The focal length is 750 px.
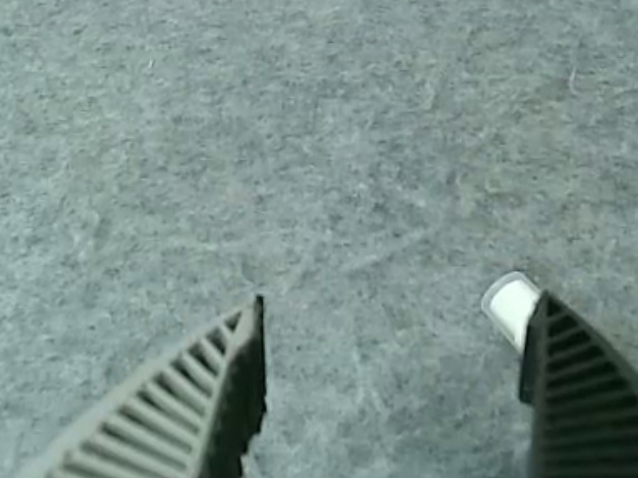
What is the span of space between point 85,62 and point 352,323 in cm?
15.6

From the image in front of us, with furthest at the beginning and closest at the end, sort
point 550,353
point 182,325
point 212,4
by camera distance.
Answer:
point 212,4 > point 182,325 > point 550,353

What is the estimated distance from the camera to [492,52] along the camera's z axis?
28.2 cm

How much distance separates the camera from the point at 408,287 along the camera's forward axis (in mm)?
224

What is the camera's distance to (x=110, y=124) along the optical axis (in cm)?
27.3

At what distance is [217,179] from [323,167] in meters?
0.037

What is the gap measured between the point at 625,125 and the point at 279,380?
148 mm

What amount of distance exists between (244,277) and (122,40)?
0.404 ft

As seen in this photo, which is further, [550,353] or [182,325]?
[182,325]

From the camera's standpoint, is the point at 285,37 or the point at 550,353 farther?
the point at 285,37

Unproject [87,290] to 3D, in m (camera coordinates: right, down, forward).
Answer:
(-0.071, 0.016, 0.236)

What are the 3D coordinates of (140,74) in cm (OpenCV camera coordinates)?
(-6.8, -6.3, 28.6)

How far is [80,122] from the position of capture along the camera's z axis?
0.904ft

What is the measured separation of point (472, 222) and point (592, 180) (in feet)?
0.143

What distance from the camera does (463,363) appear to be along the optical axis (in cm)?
21.0

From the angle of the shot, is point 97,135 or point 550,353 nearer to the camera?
point 550,353

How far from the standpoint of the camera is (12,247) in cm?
24.8

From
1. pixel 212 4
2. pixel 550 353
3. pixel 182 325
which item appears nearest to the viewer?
pixel 550 353

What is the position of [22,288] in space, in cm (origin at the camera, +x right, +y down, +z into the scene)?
(-9.2, 1.5, 23.9)

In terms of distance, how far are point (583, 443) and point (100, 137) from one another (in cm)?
21.9

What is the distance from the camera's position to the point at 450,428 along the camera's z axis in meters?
0.201

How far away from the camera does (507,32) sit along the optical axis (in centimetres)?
28.8

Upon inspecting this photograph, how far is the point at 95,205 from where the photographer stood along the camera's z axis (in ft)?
0.832
